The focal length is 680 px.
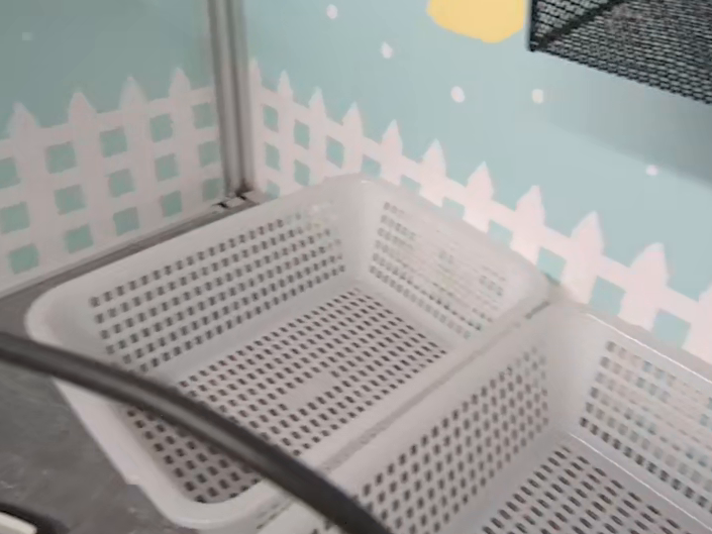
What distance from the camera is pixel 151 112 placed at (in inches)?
33.04

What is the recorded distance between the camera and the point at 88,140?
802 millimetres

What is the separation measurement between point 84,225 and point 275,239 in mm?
298

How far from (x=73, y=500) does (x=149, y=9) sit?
50.1 cm

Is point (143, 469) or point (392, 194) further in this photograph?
point (392, 194)

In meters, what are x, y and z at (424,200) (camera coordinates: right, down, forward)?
(0.072, -0.063, 0.669)

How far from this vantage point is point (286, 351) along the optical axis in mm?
647

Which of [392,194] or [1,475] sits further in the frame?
[392,194]

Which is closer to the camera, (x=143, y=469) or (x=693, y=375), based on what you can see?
(x=143, y=469)

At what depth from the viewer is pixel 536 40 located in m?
0.349

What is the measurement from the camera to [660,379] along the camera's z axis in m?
0.496

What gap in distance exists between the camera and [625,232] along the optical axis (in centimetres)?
54.3

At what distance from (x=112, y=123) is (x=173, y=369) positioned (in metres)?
0.328

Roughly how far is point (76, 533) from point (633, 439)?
417 millimetres

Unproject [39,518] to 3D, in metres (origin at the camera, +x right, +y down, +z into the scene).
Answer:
(-0.215, 0.162, 0.509)

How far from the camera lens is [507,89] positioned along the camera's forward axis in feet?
1.917

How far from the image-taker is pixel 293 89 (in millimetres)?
814

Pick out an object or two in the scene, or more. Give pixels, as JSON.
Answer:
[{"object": "black cable", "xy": [129, 385]}]
